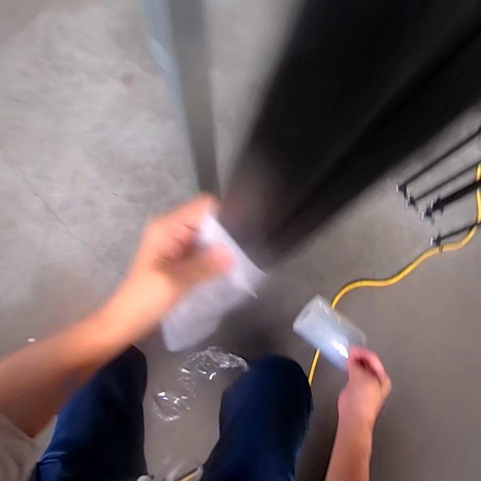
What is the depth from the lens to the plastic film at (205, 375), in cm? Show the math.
Edges: (154, 412), (236, 354)
True size across the view ≈ 28.7 cm
Size in pixels = √((236 - 154)² + (412 - 354)²) = 100 px
Focal length ≈ 320 px
Distance = focal length × true size / size in pixels = 320 × 28.7 / 100 = 91.8 cm
